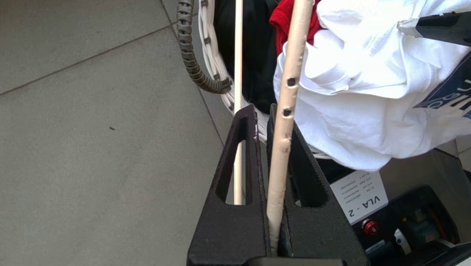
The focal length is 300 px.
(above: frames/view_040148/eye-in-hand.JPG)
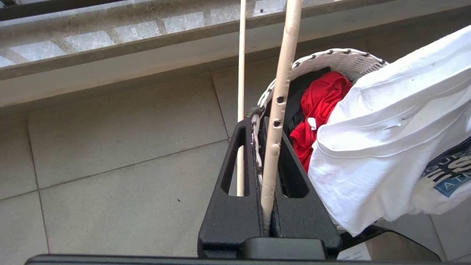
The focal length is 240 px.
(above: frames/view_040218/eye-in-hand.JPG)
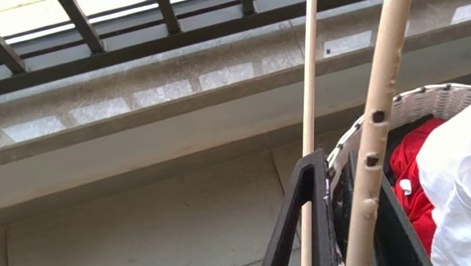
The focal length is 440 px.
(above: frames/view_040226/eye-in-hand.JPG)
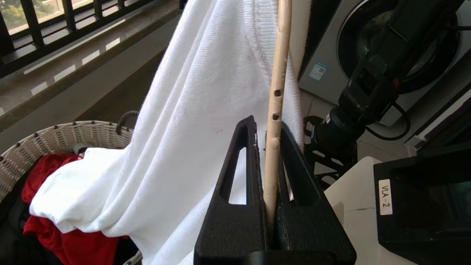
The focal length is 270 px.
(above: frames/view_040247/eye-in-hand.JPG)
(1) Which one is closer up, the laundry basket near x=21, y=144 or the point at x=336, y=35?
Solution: laundry basket near x=21, y=144
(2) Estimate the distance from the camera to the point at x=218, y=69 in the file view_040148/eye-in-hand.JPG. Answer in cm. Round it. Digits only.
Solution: 33
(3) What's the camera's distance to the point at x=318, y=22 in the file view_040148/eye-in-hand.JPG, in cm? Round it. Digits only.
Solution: 31
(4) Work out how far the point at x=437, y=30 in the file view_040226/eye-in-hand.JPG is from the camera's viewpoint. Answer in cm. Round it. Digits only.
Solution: 76
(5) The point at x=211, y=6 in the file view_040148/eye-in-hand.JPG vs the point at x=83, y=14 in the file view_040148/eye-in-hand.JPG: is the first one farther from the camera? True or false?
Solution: false
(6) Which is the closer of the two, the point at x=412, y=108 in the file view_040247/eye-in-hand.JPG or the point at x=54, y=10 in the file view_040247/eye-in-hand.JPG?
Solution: point at x=54, y=10 in the file view_040247/eye-in-hand.JPG
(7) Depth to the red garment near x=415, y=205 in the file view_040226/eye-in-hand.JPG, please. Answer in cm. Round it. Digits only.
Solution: 54
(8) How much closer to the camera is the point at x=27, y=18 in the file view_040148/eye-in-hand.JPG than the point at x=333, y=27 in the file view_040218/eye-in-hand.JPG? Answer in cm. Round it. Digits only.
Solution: 14
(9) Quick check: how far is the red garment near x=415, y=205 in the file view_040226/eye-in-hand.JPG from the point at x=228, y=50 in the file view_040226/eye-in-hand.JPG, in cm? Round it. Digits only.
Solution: 42
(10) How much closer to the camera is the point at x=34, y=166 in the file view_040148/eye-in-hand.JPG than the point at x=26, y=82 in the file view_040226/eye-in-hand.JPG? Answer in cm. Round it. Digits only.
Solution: 17
